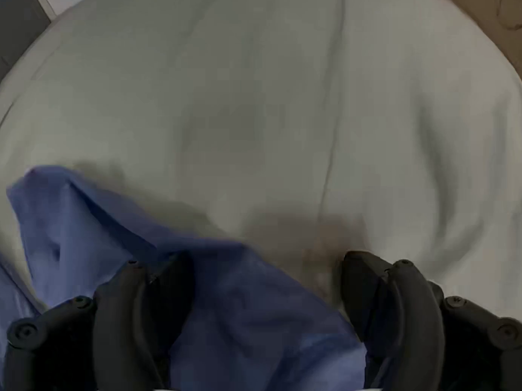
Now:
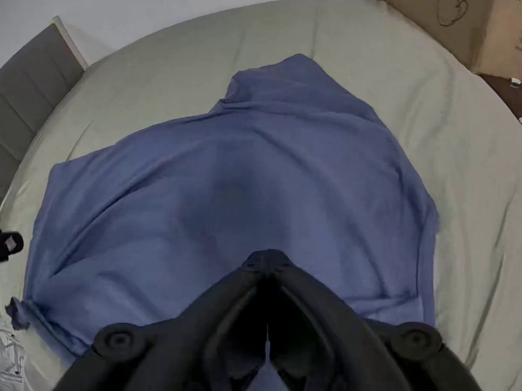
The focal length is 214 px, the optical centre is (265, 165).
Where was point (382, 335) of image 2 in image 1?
on the gripper
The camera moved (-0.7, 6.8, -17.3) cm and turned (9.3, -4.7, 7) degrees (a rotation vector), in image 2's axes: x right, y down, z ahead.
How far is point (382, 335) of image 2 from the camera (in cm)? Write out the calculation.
In image 1: it moves with the camera, so can't triangulate
Depth by eye ≈ 4.6 cm
